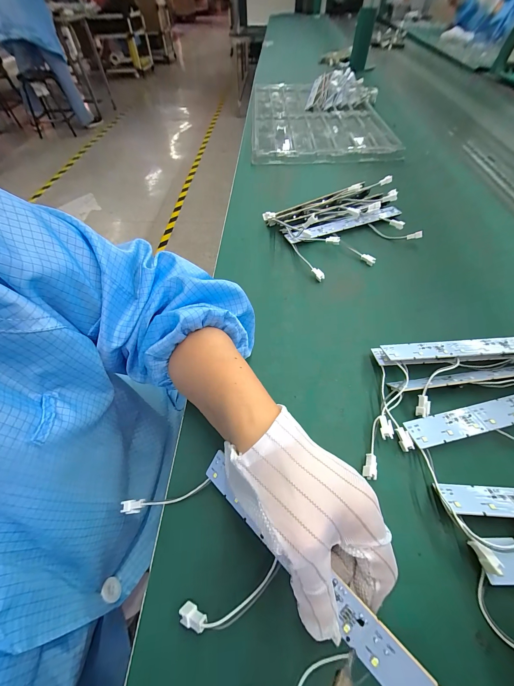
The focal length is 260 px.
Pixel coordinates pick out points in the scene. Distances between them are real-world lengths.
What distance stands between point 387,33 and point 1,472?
205.9 cm

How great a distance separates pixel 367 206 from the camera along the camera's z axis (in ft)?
1.318

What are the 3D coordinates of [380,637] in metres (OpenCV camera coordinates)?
(0.066, 0.156, 0.136)

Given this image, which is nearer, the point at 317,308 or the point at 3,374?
the point at 3,374

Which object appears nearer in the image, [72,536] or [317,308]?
[72,536]

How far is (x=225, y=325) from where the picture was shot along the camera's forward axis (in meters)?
0.237

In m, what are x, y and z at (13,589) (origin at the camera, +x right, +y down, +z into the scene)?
(-0.145, 0.147, 0.154)

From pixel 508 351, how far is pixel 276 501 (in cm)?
27.4

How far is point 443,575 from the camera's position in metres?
0.179

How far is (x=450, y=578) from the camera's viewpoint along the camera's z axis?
0.178m

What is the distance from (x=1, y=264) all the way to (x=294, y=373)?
238 millimetres

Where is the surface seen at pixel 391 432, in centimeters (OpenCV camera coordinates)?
(11.5, 7.6, 22.1)

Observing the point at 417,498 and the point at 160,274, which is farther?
the point at 160,274

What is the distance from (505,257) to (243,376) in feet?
1.472

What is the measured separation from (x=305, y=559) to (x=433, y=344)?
233 mm

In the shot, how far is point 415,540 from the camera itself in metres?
0.191

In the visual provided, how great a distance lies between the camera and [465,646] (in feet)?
0.523

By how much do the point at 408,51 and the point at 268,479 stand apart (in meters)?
2.075

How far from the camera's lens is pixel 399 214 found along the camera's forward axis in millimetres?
415

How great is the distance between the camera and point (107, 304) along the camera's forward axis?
209mm

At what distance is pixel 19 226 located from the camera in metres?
0.163
